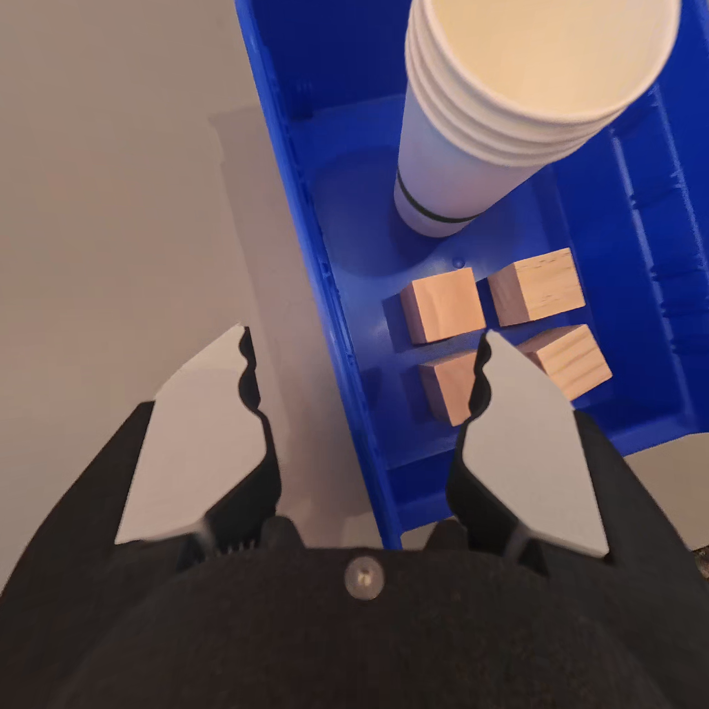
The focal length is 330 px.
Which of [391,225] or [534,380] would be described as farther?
[391,225]

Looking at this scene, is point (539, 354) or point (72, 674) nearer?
point (72, 674)

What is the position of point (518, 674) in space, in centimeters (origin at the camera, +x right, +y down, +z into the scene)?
(2.0, 3.9, 4.0)

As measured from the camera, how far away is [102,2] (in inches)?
9.05

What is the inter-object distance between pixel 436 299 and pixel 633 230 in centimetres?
13.2

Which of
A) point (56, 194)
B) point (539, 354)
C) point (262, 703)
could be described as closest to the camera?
point (262, 703)

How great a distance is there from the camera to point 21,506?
22.2 centimetres

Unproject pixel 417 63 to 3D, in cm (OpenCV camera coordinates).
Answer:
(2.3, -10.7, 11.8)

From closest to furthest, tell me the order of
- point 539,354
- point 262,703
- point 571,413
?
point 262,703, point 571,413, point 539,354

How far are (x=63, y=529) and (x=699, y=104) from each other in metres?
0.29

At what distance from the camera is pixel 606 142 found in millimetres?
199

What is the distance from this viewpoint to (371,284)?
0.24 m

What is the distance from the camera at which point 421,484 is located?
204 mm

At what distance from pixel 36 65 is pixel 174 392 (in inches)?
11.58

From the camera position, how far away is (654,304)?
0.20 meters

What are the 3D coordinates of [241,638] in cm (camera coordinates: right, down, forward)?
(-1.5, 3.7, 4.4)

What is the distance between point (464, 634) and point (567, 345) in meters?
0.20

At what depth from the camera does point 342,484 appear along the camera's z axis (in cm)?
23.4

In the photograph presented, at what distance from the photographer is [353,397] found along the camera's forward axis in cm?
14.5

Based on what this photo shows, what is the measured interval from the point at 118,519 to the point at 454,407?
0.17 meters

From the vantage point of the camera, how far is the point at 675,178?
170 millimetres

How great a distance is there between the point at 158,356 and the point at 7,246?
0.12 m

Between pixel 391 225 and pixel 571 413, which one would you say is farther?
pixel 391 225
